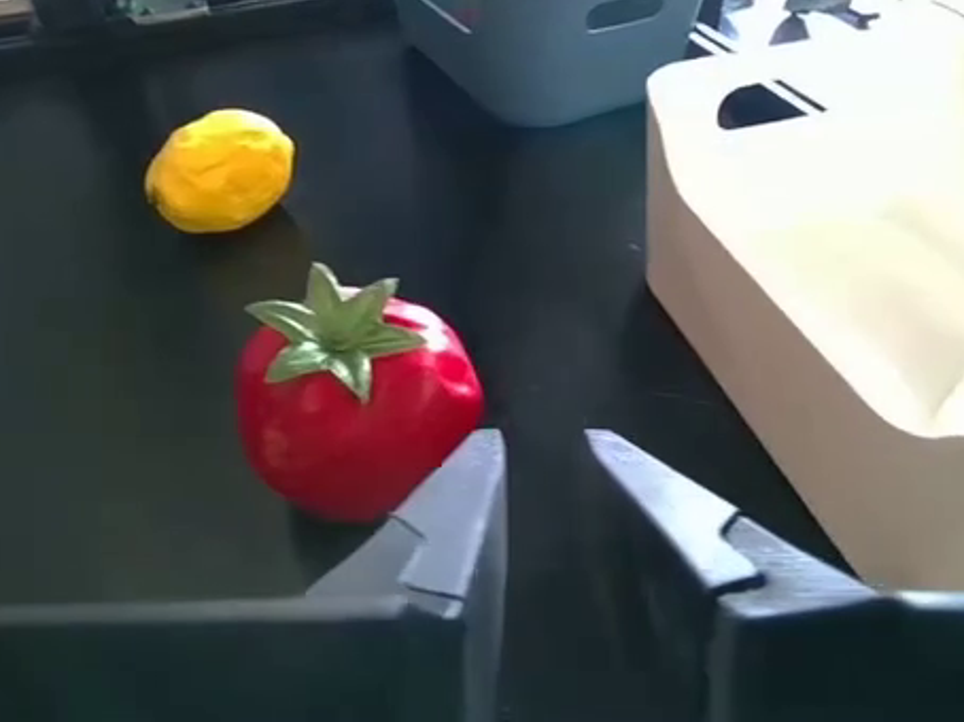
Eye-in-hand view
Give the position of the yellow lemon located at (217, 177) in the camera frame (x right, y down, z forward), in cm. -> -11.9, -7.1, 30.0
